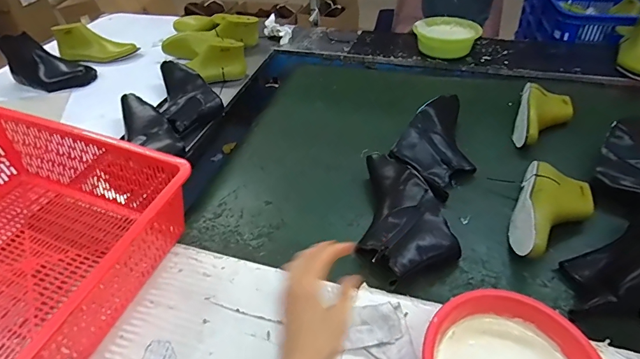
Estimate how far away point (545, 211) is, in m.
0.63
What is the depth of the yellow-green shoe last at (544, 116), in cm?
88.0
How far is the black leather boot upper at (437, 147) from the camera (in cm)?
82.6
